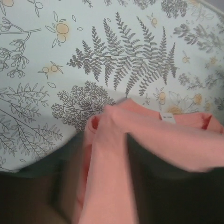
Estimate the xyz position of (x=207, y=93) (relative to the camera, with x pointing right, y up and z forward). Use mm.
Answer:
(154, 30, 302)

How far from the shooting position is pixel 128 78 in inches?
9.20

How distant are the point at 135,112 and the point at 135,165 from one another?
0.143 metres

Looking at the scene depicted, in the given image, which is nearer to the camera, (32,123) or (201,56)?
(32,123)

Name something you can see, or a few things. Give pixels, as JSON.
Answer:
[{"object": "shirt", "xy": [184, 140]}]

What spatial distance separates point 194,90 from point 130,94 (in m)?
0.116

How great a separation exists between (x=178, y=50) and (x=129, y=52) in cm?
8.2

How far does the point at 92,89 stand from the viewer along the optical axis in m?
0.213

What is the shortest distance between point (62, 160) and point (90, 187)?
0.120 metres

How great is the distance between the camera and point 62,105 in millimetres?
199

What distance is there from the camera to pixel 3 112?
17.4 centimetres

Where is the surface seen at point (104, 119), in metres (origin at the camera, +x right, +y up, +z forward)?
(-0.008, -0.009, 0.199)

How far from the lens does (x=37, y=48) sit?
7.21 inches

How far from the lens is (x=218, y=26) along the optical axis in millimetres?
301

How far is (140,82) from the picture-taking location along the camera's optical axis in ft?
0.795

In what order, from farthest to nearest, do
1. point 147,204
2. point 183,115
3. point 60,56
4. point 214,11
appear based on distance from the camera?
point 214,11 > point 183,115 > point 60,56 > point 147,204

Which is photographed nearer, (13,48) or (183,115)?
(13,48)

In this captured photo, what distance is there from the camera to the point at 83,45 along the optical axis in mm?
205
